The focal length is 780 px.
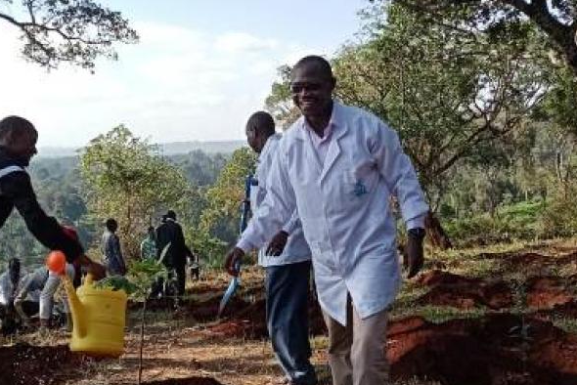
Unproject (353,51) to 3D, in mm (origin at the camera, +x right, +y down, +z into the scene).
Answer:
(1847, -4014, 22126)

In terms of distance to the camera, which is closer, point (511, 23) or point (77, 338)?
point (77, 338)

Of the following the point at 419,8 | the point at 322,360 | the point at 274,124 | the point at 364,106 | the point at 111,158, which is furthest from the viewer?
the point at 111,158

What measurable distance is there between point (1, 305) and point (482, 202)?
42122mm

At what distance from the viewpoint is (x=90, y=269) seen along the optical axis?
3.36m

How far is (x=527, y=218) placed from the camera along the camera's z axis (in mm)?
29948

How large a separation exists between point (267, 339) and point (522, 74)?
15.6 meters

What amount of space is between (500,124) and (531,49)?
990 cm

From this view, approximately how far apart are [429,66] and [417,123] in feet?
4.47

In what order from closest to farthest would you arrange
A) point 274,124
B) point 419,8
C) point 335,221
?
point 335,221, point 274,124, point 419,8

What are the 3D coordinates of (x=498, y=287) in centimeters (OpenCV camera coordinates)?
(263, 119, 982)

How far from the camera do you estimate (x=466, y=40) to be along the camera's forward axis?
1523 centimetres

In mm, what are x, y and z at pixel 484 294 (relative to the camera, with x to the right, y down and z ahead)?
(2331, 1214, 9319)

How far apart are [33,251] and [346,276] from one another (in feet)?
236

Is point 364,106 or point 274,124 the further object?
point 364,106

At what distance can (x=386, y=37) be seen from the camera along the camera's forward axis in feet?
53.8

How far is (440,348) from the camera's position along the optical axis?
5.08m

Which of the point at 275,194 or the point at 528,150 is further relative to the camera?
the point at 528,150

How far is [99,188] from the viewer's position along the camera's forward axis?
27717 mm

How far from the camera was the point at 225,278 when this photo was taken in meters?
17.0

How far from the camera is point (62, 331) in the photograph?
8.56 m

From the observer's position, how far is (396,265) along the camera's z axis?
10.5 ft

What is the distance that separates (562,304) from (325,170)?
18.4 ft
